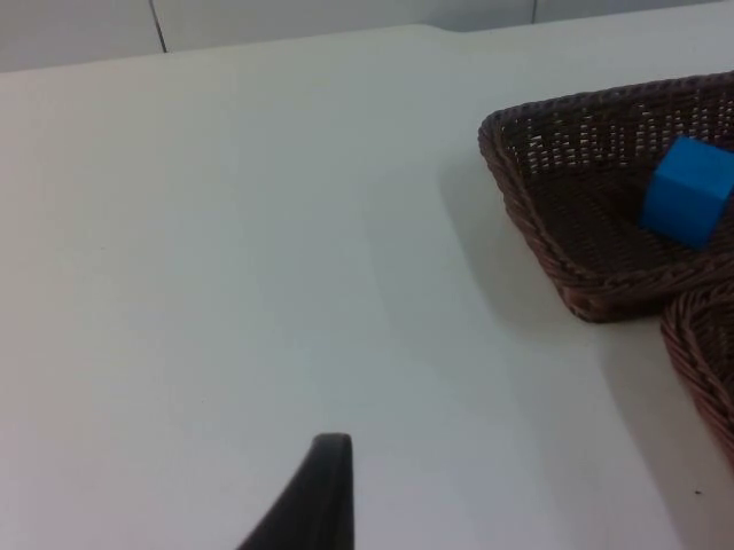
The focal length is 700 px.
i need the depth for the spot at (342, 46)
=> 73cm.
What's the range from the camera to the spot at (313, 464)?
=> 10cm.
Tell me the distance from the viewpoint to the spot at (112, 204).
=> 58cm.
